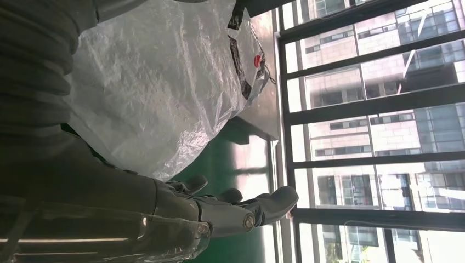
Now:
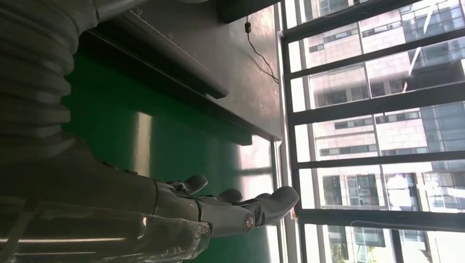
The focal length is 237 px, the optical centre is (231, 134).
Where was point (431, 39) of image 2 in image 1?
[425, 42]
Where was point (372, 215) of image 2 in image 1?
[366, 215]
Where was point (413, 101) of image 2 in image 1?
[407, 102]
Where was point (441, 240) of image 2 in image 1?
[433, 240]
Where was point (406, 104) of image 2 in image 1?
[400, 106]
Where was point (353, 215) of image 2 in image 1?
[347, 215]
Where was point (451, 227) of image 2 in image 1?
[442, 227]
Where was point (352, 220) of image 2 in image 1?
[346, 220]
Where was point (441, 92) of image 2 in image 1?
[434, 95]
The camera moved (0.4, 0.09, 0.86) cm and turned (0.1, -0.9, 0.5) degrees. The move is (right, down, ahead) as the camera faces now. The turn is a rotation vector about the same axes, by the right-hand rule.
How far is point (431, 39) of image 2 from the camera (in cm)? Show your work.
In image 1: (425, 42)
Lens distortion: small
Corrected for the turn = (425, 42) rotated by (-0.1, 0.9, -0.5) degrees = (430, 40)
Shift in x = 430 - 431 = -1 px, too small to triangulate
Depth: about 219.6 cm
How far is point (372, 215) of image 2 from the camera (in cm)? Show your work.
In image 1: (366, 215)
Lens distortion: small
Corrected for the turn = (366, 215) rotated by (-0.1, 0.9, -0.5) degrees = (372, 215)
Shift in x = 372 - 372 = 0 px, too small to triangulate
Depth: about 198.2 cm
